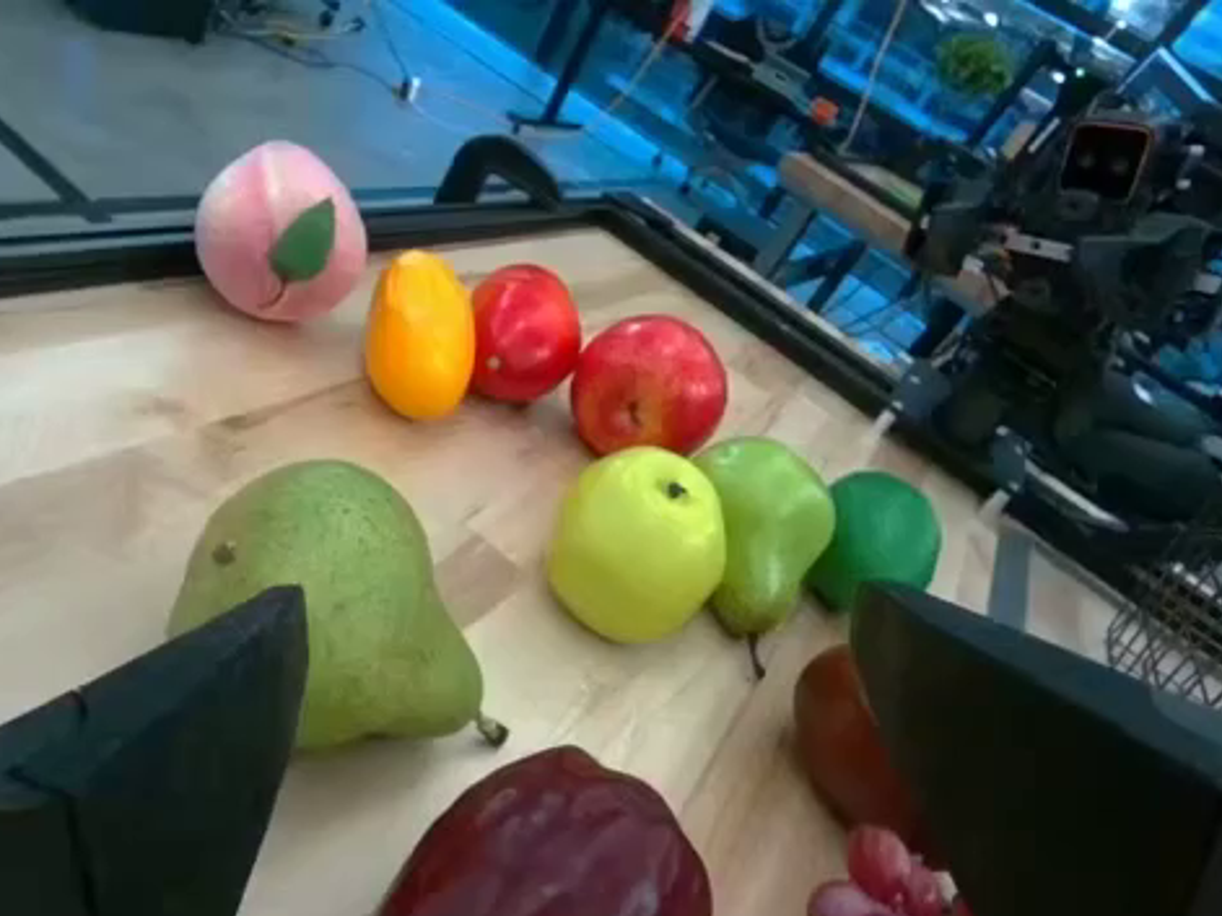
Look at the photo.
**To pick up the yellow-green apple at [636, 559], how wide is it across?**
6.6 cm

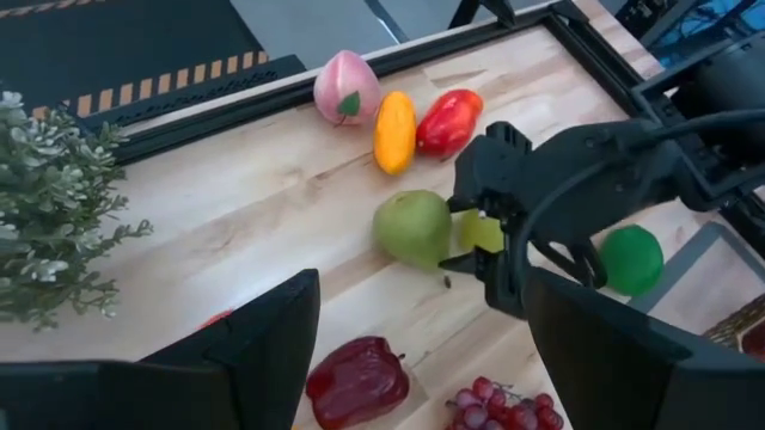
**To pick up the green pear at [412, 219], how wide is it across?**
7.7 cm

